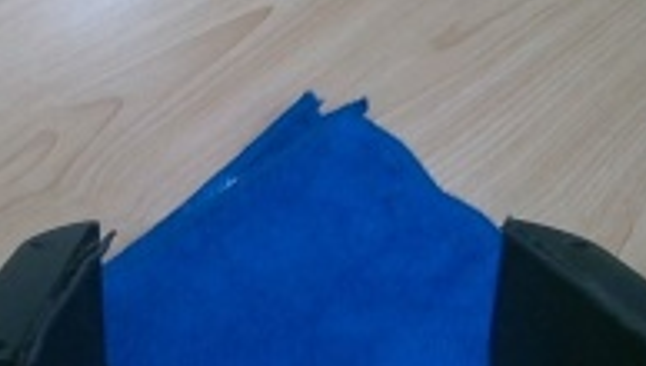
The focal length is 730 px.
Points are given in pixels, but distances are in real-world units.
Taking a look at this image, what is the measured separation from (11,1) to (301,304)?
15.5cm

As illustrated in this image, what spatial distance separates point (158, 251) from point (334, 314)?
53 mm

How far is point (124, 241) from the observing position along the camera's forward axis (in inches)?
8.17

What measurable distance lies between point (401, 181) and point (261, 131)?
0.049 m

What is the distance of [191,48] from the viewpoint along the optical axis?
25.8 centimetres

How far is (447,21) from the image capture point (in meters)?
0.290

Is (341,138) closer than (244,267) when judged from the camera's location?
No

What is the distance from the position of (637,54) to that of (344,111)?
12.8cm

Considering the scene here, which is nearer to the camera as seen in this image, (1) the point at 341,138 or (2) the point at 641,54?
(1) the point at 341,138

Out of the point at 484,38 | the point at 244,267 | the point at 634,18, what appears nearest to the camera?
the point at 244,267

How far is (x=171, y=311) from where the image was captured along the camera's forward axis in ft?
0.639

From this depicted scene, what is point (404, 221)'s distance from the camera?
22.7 cm

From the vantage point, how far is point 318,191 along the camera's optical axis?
0.739ft

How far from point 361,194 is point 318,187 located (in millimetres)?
14

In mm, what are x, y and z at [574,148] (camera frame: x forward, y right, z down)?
(264, 85, -11)

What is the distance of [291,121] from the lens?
0.235 meters

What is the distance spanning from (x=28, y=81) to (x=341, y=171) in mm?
109

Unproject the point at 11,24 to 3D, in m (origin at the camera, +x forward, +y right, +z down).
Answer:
(0.248, -0.111, -0.056)

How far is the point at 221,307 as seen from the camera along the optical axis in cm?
19.8

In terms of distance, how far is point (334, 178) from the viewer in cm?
22.9

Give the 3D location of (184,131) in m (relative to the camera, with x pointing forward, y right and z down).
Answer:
(0.236, -0.046, -0.017)

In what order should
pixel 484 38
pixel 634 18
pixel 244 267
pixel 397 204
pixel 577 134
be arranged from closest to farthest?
1. pixel 244 267
2. pixel 397 204
3. pixel 577 134
4. pixel 484 38
5. pixel 634 18

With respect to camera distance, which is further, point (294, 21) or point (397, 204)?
point (294, 21)
